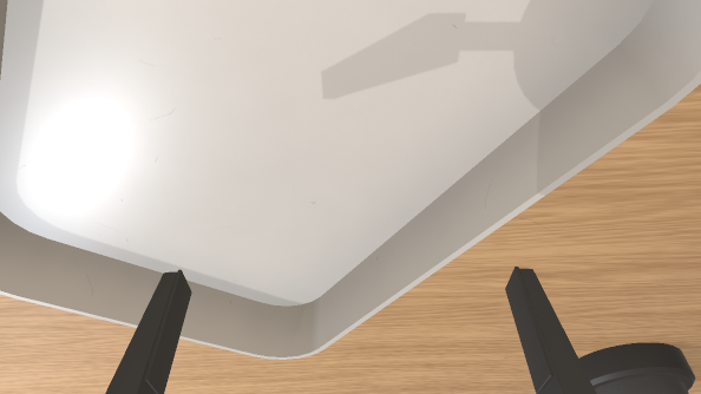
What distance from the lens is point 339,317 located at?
0.812 ft

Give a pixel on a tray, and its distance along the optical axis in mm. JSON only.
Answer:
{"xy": [294, 138], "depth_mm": 184}

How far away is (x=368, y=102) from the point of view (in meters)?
0.171

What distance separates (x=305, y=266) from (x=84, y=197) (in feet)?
0.378

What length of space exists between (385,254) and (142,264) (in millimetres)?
137

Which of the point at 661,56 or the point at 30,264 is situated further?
the point at 30,264

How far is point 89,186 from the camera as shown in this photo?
20.4 centimetres

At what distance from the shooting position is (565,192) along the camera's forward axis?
8.54 inches

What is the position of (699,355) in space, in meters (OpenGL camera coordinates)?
(0.279, -0.127, -0.359)

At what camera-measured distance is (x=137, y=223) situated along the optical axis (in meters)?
0.224

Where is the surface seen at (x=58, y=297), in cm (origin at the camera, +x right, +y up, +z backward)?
(-14.4, -5.0, -21.9)

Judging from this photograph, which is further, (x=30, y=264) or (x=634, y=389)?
(x=634, y=389)

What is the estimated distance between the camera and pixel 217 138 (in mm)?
184

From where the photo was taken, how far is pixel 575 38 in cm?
15.3

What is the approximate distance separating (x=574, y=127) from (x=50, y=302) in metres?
0.244

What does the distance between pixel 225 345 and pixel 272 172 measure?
11.5 centimetres

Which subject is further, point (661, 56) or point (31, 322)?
point (31, 322)

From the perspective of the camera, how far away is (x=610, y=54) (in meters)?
0.156
